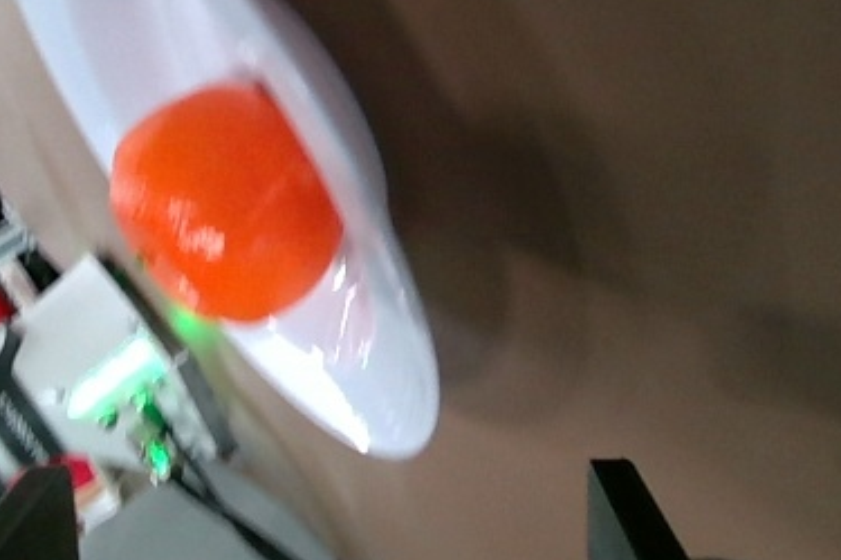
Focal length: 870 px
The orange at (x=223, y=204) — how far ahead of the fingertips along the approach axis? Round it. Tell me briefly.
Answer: 0.08 metres or so.
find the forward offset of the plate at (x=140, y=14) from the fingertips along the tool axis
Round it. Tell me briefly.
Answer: The plate: 0.14 metres.
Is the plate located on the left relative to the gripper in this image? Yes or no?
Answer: Yes
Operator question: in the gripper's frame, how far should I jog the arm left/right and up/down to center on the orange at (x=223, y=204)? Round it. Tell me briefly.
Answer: The gripper should go 0.03 metres left and 0.04 metres up.
